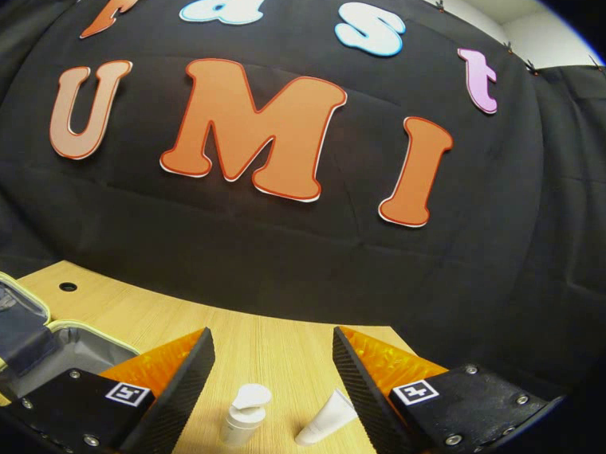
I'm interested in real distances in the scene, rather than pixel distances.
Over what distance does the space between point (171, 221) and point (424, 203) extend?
61.9 cm

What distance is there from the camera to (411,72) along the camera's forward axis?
513 millimetres

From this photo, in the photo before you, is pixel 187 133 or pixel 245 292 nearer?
pixel 187 133

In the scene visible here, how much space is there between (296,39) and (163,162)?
18.19 inches

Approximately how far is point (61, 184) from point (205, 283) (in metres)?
0.511

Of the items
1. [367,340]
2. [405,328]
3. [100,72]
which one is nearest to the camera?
[367,340]

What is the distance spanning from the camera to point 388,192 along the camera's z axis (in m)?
0.582

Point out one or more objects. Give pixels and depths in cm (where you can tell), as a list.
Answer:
- matt wood-grain table [268, 354]: 51.4 cm
- glossy white pump bottle [245, 415]

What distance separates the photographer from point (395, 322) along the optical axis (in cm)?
72.4

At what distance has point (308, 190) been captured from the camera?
0.546 m

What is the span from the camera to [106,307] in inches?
17.65

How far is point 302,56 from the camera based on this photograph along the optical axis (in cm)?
47.0

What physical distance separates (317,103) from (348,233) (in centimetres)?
34.4

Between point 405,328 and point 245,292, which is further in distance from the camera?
point 405,328

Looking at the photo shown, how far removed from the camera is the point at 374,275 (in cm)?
65.1

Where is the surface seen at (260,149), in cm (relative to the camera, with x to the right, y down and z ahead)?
(-8.6, -18.3, 50.5)

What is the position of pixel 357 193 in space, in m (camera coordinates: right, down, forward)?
(0.126, -0.086, 0.571)

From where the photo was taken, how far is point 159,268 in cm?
56.7
